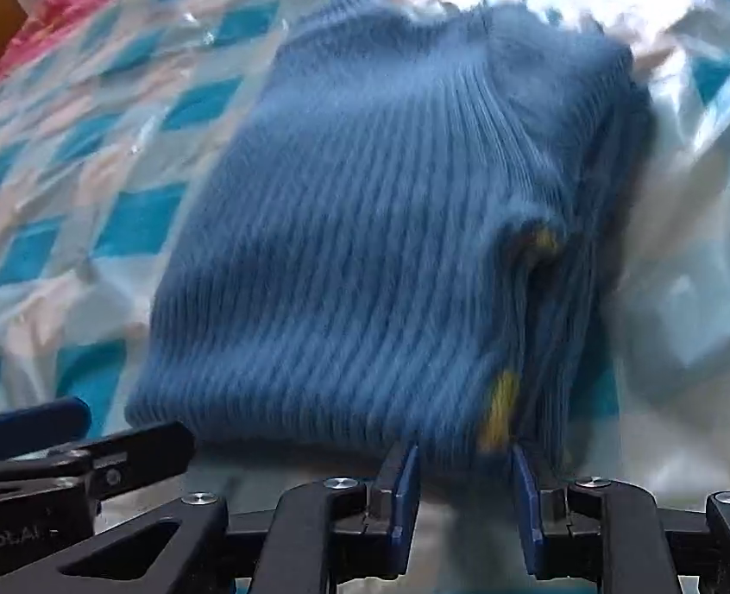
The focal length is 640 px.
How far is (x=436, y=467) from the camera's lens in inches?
6.65

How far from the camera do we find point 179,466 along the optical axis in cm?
19.8

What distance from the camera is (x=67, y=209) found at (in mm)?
403

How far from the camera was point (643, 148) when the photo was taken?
234 mm

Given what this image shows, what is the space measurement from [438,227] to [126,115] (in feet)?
1.146

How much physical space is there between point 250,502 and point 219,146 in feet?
0.759

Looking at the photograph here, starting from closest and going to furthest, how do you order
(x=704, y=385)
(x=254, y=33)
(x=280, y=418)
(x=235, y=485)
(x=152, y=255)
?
(x=704, y=385), (x=280, y=418), (x=235, y=485), (x=152, y=255), (x=254, y=33)

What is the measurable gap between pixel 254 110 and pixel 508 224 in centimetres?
16.6

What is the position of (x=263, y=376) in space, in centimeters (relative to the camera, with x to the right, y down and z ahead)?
(-3.2, 2.4, 19.7)

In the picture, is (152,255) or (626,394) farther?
(152,255)

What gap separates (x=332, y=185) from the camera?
0.234m

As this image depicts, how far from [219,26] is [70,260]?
0.246m

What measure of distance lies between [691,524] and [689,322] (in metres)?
0.117

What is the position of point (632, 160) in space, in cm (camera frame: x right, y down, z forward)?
(10.3, -5.4, 23.1)

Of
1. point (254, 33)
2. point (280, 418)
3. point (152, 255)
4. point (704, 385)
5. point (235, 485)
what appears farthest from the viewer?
point (254, 33)

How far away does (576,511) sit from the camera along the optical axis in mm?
90

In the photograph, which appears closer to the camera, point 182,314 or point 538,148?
point 538,148

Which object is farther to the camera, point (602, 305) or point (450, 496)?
point (602, 305)

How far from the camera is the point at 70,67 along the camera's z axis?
60.9 centimetres

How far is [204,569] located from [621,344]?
0.515 ft

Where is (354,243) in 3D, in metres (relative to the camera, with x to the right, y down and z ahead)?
(-0.004, -0.018, 0.212)

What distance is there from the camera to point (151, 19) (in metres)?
0.558

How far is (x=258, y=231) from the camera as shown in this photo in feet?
0.773
